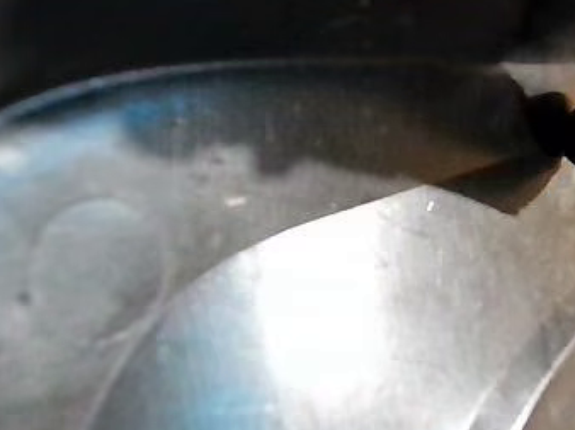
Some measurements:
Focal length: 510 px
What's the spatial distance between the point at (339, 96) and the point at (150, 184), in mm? approximately 33 mm
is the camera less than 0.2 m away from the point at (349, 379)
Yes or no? yes
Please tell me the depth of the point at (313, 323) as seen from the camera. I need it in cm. approximately 8.4 cm
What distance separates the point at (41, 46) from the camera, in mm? approximately 69 mm
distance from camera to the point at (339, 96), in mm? approximately 85 mm
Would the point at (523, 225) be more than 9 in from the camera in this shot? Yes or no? no
